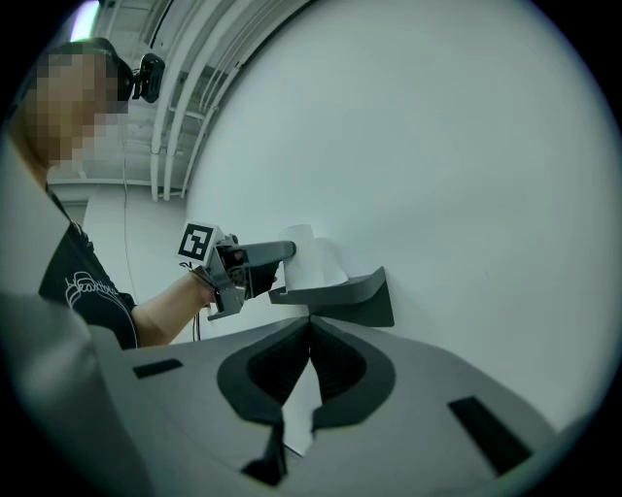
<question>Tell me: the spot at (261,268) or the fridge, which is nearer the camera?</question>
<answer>I can't find the fridge in this picture.</answer>
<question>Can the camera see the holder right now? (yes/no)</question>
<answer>yes</answer>
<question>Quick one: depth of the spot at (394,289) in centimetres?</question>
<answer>19.4 centimetres, roughly.</answer>
